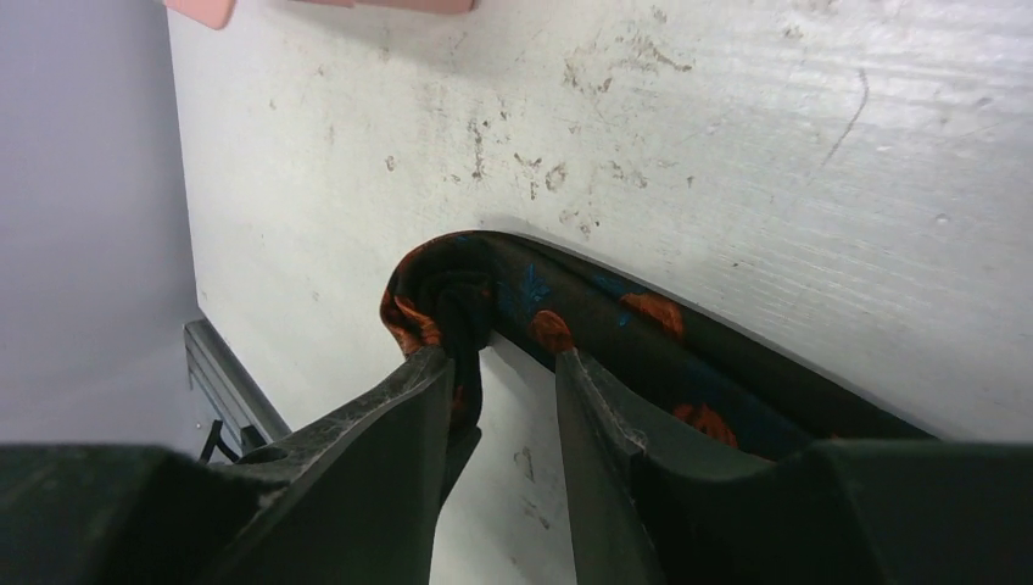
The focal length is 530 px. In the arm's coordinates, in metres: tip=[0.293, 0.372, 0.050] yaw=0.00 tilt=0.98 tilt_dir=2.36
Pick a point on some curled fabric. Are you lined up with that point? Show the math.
Curled fabric: at (483, 280)
Going straight down, the gripper lands at: (564, 335)
Gap right in the image ≈ -0.036 m
Gap up in the image ≈ 0.012 m
Image right, in the arm's axes = (cos(yaw), sin(yaw)) = (cos(0.00), sin(0.00)) = (1.000, 0.000)
Image up, in the arm's axes = (-sin(yaw), cos(yaw)) = (0.000, 1.000)
Move = gap right × image right + gap up × image up = -0.036 × (1.000, 0.000) + 0.012 × (0.000, 1.000) = (-0.036, 0.012) m
Goal = tip + move = (0.293, 0.372) + (-0.036, 0.012) = (0.257, 0.384) m
Length of the move = √((-0.036)² + 0.012²) = 0.038 m
Lined up (within 0.02 m)? 0.038 ≥ 0.02, so no
